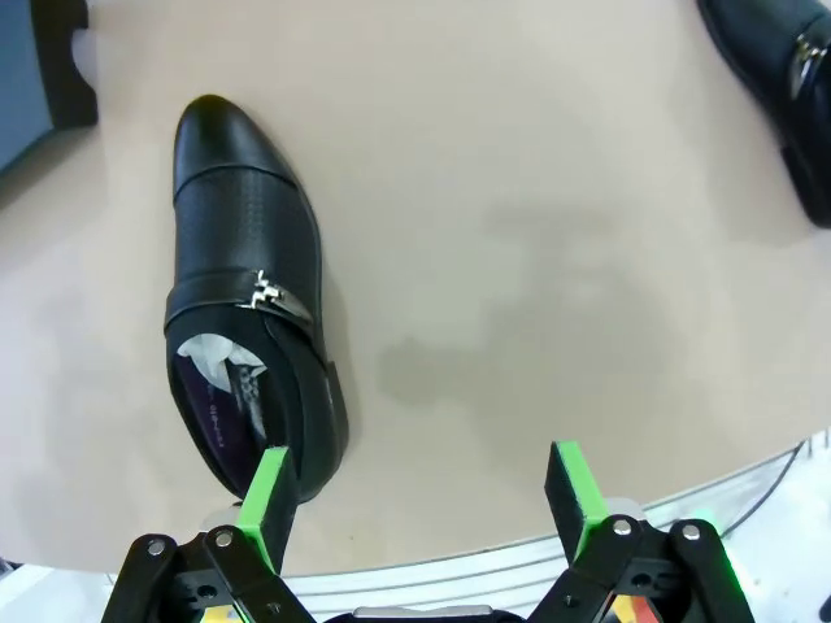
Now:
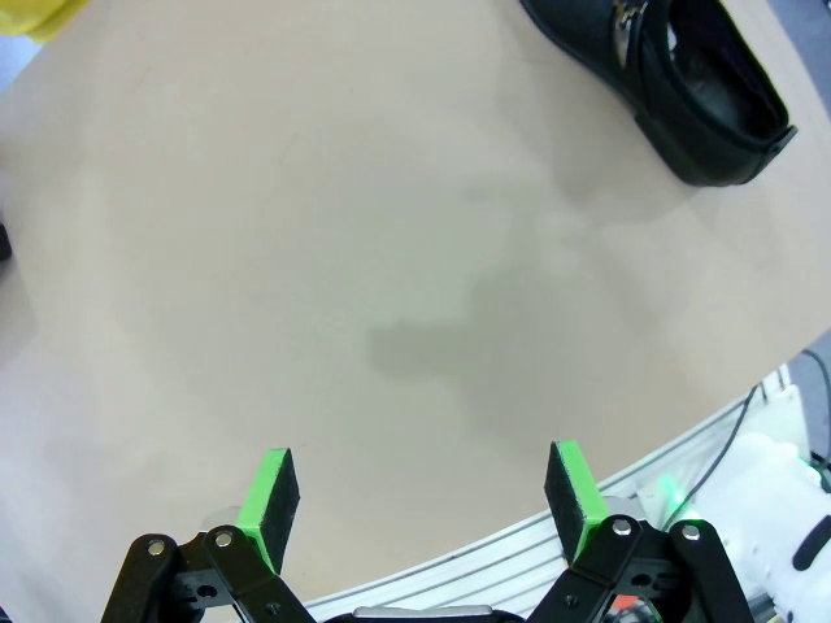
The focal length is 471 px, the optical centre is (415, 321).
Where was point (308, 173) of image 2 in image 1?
[477, 111]
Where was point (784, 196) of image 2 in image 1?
out of view
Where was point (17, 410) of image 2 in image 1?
[56, 297]
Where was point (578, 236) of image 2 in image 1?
[719, 245]
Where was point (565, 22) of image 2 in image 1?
[743, 46]
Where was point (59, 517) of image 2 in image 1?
[73, 425]
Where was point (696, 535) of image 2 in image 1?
on the gripper
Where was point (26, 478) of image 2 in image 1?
[45, 375]
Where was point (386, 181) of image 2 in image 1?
[556, 141]
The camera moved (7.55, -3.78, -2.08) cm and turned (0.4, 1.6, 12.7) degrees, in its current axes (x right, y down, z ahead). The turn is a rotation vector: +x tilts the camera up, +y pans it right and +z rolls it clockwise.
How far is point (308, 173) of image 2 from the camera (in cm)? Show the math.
In image 1: (477, 111)
Lens distortion: too large to triangulate
Depth ≈ 30.9 cm
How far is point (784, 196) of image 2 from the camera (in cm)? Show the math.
In image 1: out of view, so can't triangulate
Depth ≈ 28.6 cm
